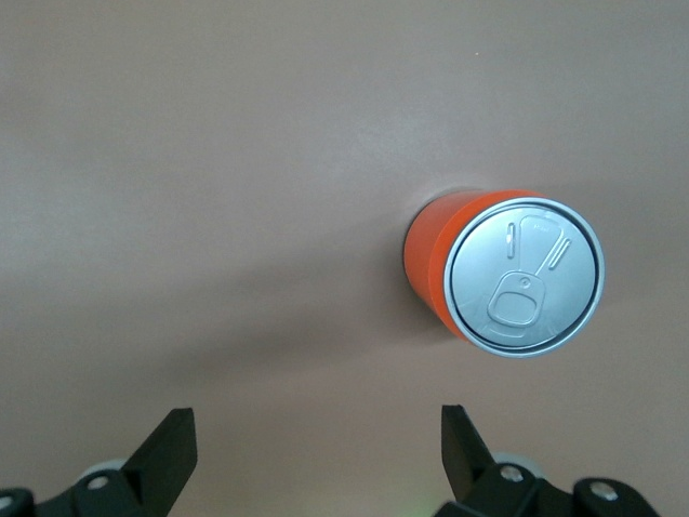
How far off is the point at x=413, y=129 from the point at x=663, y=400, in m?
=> Roughly 0.591m
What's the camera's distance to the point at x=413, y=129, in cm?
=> Roughly 59.6cm
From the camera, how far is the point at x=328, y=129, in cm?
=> Roughly 59.4cm
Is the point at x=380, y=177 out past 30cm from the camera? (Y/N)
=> Y
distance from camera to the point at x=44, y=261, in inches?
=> Roughly 24.3in
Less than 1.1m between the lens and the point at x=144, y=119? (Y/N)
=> Y
